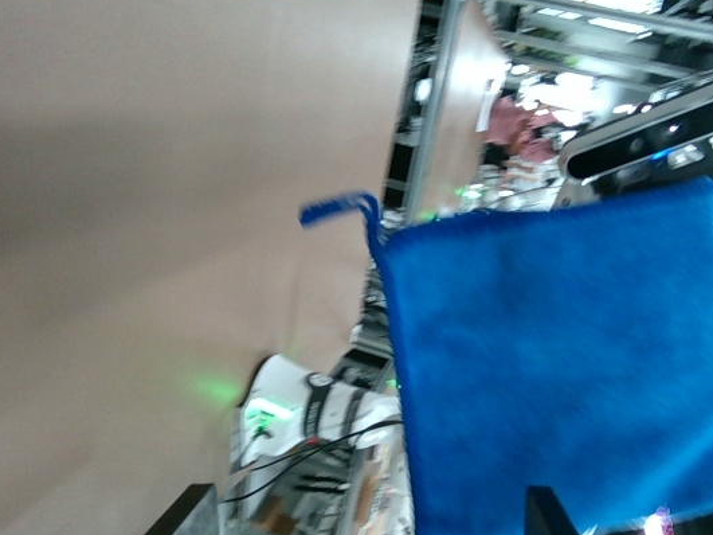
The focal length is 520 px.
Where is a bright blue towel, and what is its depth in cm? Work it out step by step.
Position in the image: (580, 348)
Edges: (563, 210), (611, 527)
Apparent span = √((611 − 563)² + (527 − 210)²) = 321 px
Real span ≈ 14.7 cm
Depth = focal length × real span ÷ apparent span = 520 × 14.7 ÷ 321 = 23.8 cm
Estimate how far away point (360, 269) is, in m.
1.530
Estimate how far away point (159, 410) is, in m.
0.705
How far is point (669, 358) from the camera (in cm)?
24.2
